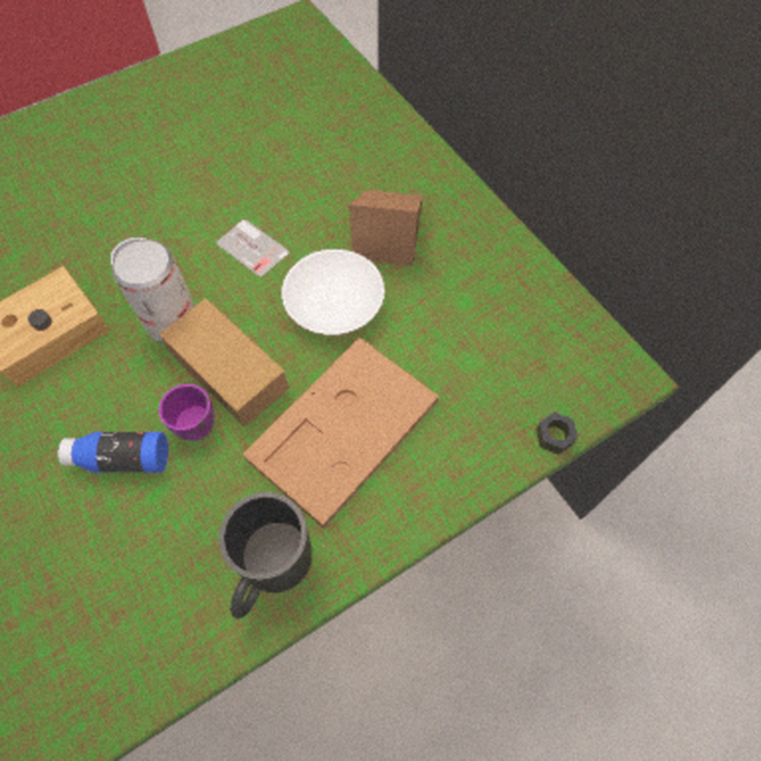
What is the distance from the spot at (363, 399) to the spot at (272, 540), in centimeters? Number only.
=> 18.4
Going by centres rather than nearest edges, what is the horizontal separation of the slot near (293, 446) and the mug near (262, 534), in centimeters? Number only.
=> 11.6
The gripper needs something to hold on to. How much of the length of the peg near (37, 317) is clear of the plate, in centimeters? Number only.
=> 1.2
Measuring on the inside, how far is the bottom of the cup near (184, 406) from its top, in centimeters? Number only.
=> 4.3
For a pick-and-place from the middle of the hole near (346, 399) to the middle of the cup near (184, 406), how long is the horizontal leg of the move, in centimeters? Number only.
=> 17.5
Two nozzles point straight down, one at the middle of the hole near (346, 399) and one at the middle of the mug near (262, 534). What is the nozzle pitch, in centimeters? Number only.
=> 18.6
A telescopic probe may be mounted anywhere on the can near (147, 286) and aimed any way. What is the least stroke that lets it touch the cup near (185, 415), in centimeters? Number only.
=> 8.5
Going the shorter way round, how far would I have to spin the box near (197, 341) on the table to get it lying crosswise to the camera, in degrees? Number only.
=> 44
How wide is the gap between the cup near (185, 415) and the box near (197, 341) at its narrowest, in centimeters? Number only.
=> 0.9
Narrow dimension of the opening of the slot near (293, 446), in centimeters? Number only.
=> 2.7
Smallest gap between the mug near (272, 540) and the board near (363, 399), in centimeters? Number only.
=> 1.5
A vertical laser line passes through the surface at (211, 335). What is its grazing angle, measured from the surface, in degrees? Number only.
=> 90
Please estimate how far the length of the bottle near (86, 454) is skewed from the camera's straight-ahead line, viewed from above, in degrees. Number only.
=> 90
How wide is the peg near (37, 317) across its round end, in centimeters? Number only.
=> 2.3
